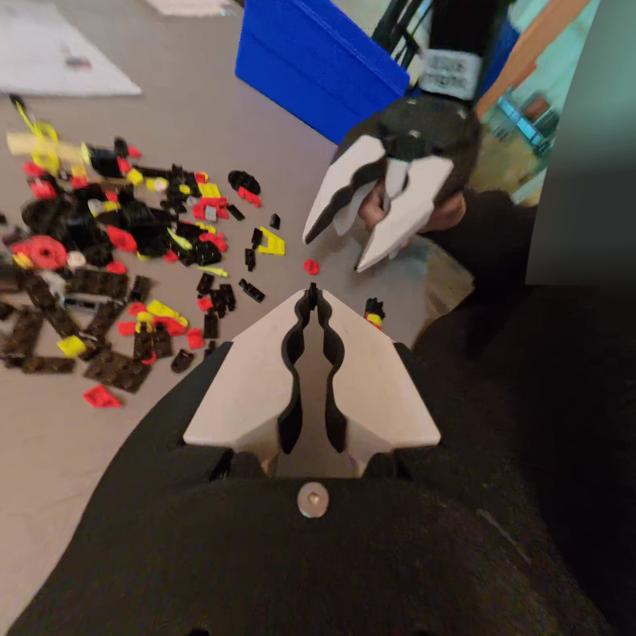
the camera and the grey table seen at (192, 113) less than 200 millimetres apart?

No

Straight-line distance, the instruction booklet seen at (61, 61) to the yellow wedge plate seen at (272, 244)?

A string stretched from the instruction booklet seen at (61, 61) to the yellow wedge plate seen at (272, 244) would measure 223 millimetres.

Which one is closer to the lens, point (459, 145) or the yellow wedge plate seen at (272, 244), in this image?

In the comparison between point (459, 145) and the yellow wedge plate seen at (272, 244), the closer to the camera is point (459, 145).

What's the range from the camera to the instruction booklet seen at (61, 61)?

The distance between the lens and the instruction booklet seen at (61, 61) is 219 millimetres.

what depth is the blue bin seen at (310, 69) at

The blue bin seen at (310, 69) has a depth from the camera of 350 millimetres.

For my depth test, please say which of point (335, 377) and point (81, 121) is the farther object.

From the camera's viewpoint, the farther of point (335, 377) and point (81, 121) is point (81, 121).

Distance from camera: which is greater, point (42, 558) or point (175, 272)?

Comparing point (175, 272) and point (42, 558), the more distant object is point (175, 272).

